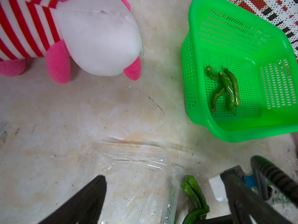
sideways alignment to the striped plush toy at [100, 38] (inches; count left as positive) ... 3.3
